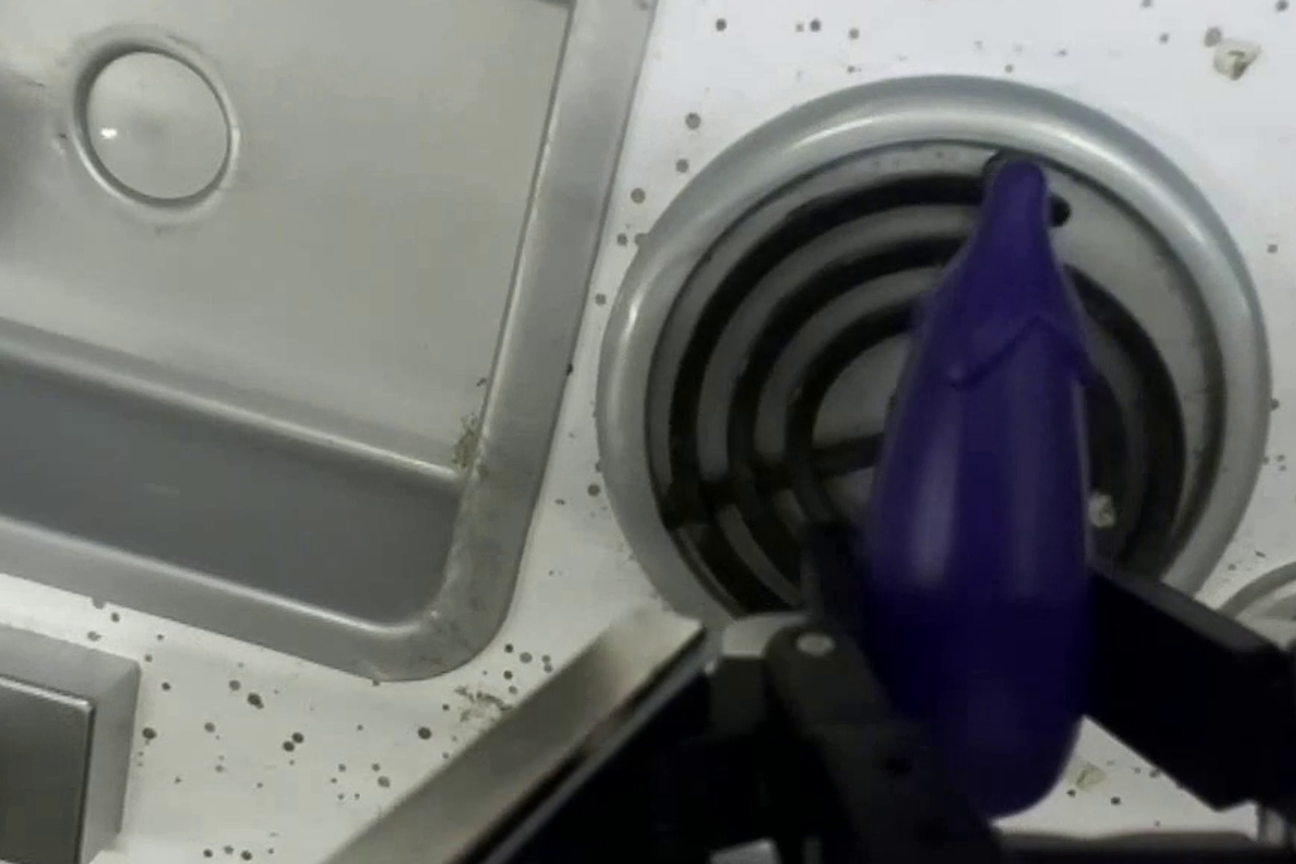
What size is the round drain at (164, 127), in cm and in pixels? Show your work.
Real size: about 3.7 cm
Edge pixels: (81, 122), (232, 131)
Apparent size = sqrt((232 - 81)^2 + (131 - 122)^2) = 151 px
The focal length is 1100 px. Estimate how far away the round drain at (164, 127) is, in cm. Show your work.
Distance = focal length * real size / apparent size = 1100 * 3.7 / 151 = 27.0 cm
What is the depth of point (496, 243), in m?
0.282
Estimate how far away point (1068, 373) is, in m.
0.140
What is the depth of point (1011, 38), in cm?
19.8
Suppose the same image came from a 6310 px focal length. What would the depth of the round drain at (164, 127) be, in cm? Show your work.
Distance = focal length * real size / apparent size = 6310 * 3.7 / 151 = 154.6 cm
